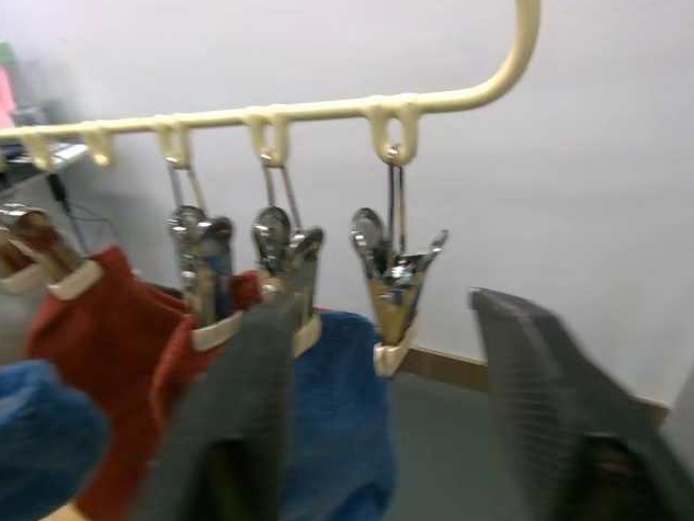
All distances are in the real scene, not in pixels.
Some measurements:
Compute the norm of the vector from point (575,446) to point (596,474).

The distance of point (575,446) from point (596,474) is about 0.005 meters.

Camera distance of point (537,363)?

Judging by eye, point (537,363) is 0.072 meters from the camera.

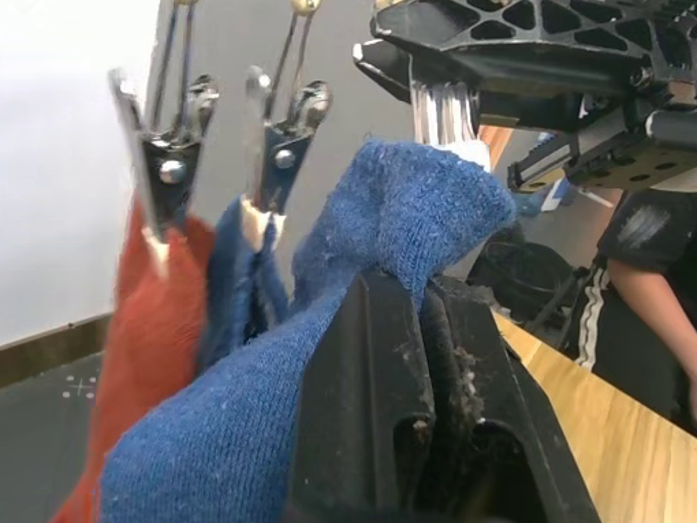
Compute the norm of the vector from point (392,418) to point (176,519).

The distance of point (392,418) from point (176,519) is about 0.043 meters.

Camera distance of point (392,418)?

Judging by eye, point (392,418) is 0.062 meters from the camera.

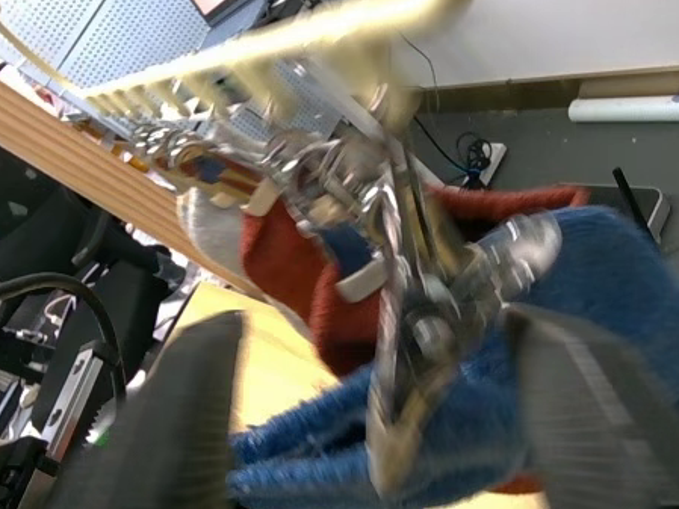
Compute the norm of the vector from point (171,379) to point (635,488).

The distance of point (171,379) from point (635,488) is about 0.057 meters.

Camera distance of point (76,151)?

Judging by eye, point (76,151) is 0.550 meters from the camera.

